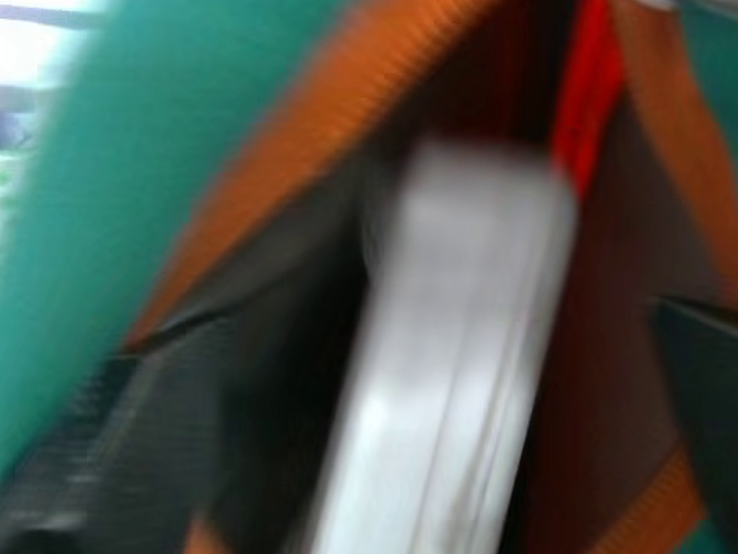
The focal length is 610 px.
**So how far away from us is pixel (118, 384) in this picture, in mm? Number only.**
69

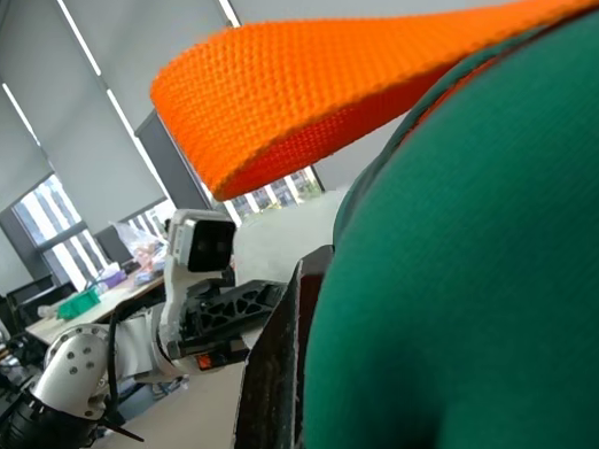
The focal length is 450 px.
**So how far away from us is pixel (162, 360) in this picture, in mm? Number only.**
320

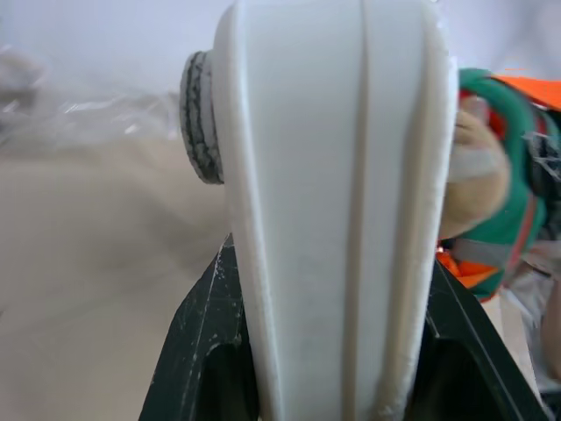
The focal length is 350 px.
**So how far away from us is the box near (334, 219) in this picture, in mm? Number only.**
56

